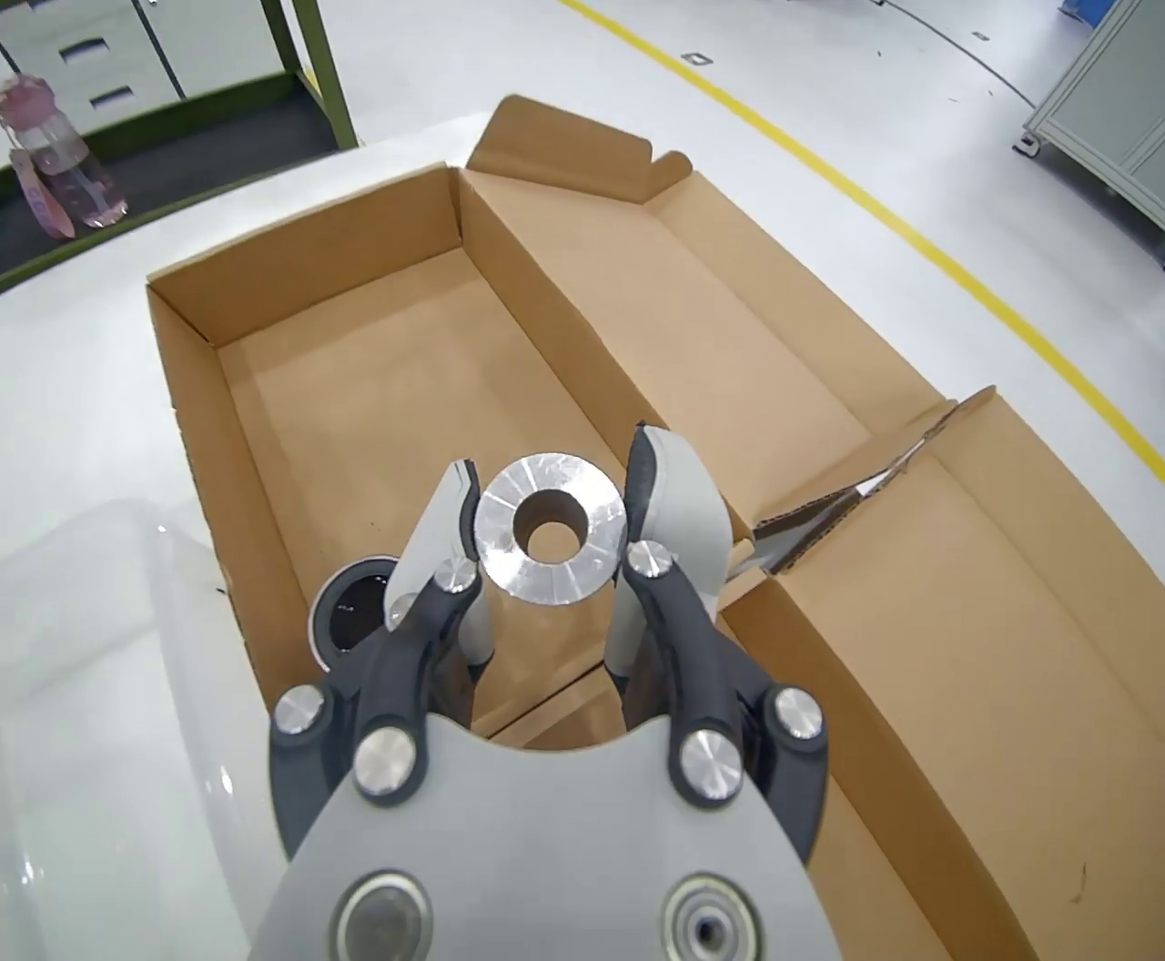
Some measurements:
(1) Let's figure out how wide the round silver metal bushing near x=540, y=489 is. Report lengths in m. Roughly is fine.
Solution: Best guess: 0.04 m.
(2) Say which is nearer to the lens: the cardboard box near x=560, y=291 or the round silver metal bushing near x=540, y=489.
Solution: The round silver metal bushing, I think.
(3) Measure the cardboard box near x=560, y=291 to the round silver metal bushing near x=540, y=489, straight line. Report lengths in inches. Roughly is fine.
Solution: roughly 7 in
